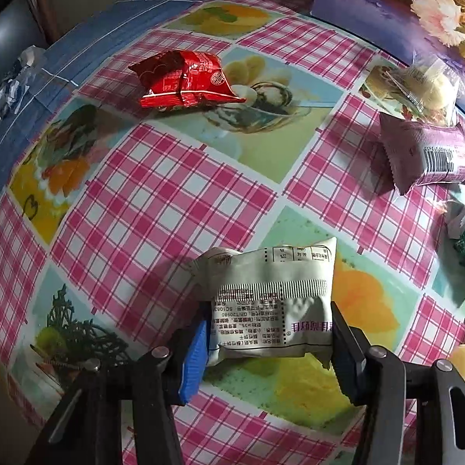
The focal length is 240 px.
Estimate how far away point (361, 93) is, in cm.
17.0
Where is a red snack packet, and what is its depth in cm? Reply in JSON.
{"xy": [177, 78], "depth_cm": 11.2}
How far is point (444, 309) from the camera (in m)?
0.140
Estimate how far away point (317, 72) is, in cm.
17.1
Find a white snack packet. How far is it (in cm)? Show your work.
Pixel: (270, 297)
Endpoints: (210, 301), (329, 302)
Span in pixels = √((329 − 210)² + (302 − 301)²) = 119 px
True span ≈ 5.4 cm
Distance = focal length × true span ÷ span in pixels = 240 × 5.4 ÷ 119 = 10.9 cm
